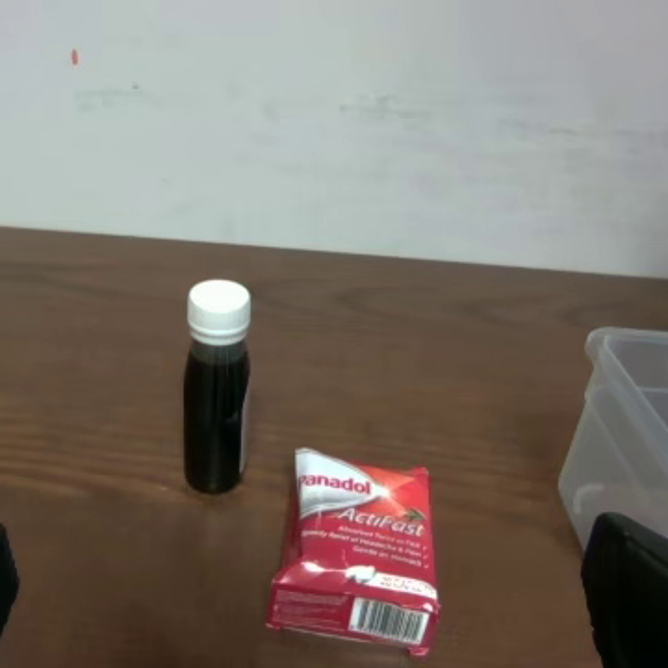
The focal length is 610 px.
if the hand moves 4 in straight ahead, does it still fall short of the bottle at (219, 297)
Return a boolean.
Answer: true
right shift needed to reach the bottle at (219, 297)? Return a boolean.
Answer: false
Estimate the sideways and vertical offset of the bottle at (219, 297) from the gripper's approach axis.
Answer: 1.2 in left / 1.4 in down
